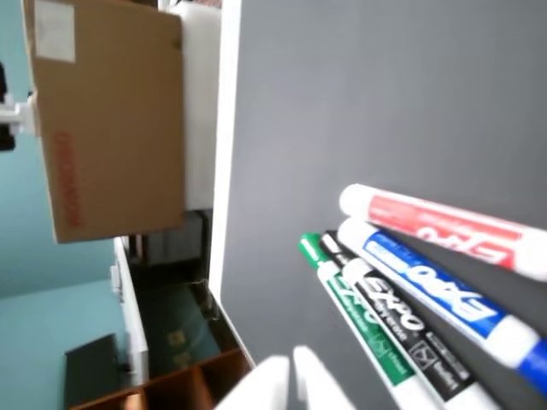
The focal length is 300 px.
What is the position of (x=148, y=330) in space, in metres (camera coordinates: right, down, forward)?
(-0.625, 0.618, 1.508)

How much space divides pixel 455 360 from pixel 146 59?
51.6 cm

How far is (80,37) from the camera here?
408mm

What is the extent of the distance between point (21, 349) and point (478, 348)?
176.2 centimetres

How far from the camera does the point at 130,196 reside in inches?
19.68

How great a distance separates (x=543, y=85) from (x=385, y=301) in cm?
10.5

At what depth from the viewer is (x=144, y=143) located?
1.595 ft

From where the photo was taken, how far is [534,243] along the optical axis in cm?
9.4

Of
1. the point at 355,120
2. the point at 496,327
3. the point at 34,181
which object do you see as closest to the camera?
the point at 496,327

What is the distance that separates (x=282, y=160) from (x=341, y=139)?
67 mm

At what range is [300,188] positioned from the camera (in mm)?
219

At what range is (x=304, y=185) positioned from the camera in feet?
0.700

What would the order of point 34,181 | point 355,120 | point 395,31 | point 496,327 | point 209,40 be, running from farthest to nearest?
point 34,181 → point 209,40 → point 355,120 → point 395,31 → point 496,327

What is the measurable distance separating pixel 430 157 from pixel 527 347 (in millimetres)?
79

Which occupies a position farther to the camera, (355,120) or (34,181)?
(34,181)

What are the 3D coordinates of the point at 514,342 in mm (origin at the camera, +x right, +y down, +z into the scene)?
(83, 46, 100)

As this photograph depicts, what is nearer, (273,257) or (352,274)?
(352,274)

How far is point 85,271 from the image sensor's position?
1.802 meters

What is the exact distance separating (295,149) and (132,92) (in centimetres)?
35.8

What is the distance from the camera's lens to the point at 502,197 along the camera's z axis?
0.360 feet

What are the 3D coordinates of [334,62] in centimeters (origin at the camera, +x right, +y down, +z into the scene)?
(3.7, -8.7, 17.7)

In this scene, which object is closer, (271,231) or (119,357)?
(271,231)

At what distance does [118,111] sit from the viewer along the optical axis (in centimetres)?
45.6
